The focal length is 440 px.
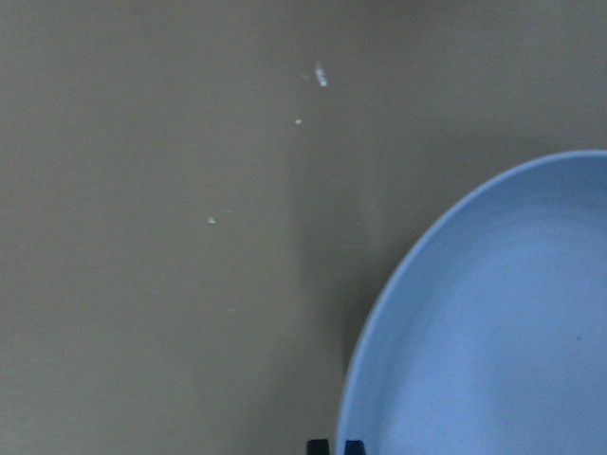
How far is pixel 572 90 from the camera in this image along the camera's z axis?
0.201m

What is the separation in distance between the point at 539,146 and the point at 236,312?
153 millimetres

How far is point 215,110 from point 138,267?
0.069 m

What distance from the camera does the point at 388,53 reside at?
186 millimetres

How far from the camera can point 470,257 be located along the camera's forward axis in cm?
19.1

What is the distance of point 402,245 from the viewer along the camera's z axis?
0.618ft

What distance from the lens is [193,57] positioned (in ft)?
0.567

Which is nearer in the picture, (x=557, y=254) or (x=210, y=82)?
(x=210, y=82)

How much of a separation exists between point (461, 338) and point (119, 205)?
0.151m

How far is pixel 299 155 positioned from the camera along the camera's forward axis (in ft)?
0.593

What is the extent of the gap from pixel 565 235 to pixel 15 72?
0.235 meters

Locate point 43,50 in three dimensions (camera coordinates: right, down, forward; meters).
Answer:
(-0.097, -0.067, 0.164)

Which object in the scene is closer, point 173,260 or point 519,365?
point 173,260

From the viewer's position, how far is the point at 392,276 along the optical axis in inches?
7.32

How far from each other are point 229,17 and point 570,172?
155mm

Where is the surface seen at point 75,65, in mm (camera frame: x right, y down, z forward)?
(-86, -62, 166)

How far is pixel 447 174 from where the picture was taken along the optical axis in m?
0.192

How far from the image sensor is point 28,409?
166 millimetres

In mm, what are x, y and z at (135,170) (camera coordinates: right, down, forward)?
(-65, -23, 170)

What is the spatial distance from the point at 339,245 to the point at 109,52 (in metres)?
0.117
